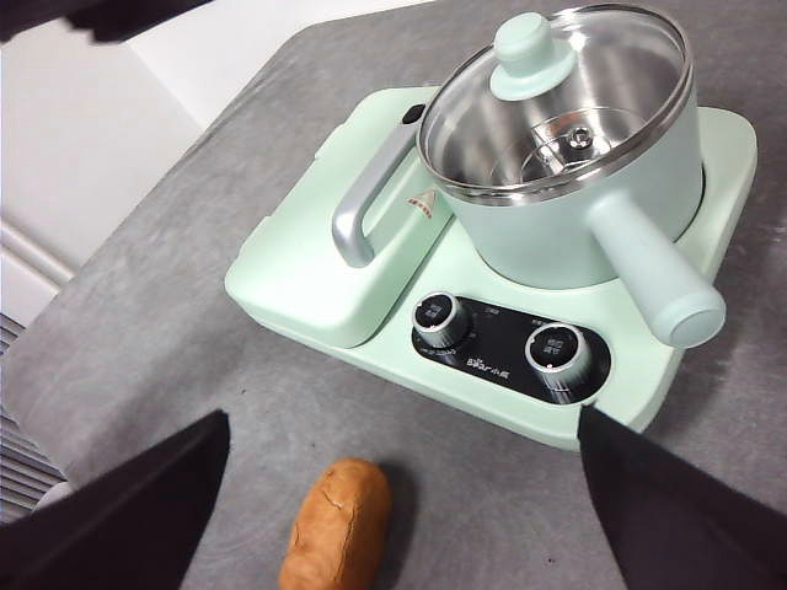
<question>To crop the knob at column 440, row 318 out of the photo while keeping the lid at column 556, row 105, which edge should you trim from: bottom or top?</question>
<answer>bottom</answer>
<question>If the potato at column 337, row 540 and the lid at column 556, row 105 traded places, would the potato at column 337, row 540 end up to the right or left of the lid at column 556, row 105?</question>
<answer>right</answer>
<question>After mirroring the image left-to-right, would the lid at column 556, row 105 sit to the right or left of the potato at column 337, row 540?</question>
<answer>left</answer>
